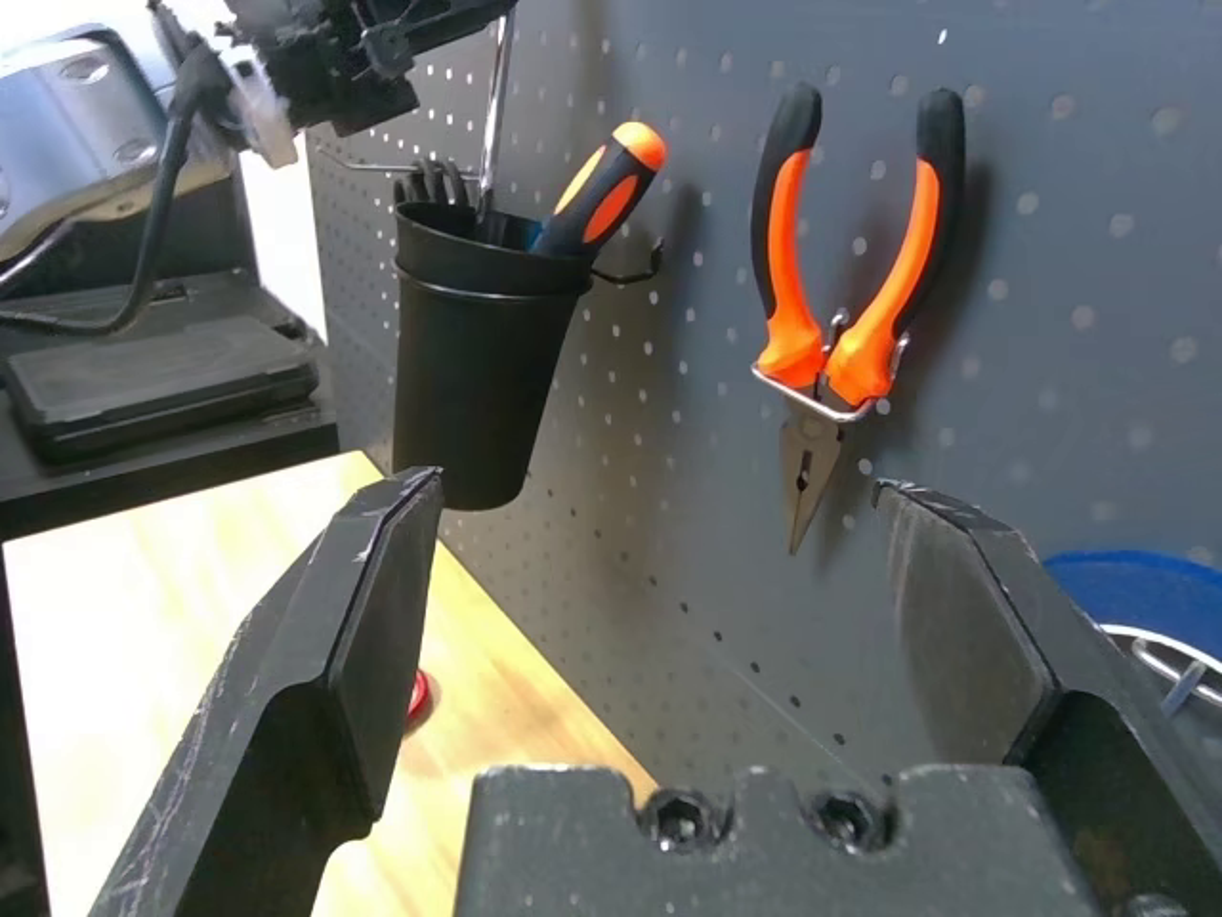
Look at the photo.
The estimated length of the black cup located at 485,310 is 13.4 centimeters.
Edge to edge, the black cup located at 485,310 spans 6.6 centimeters.
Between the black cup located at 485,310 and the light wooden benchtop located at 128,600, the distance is 41.9 centimeters.
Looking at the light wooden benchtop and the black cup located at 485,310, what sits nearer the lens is the black cup.
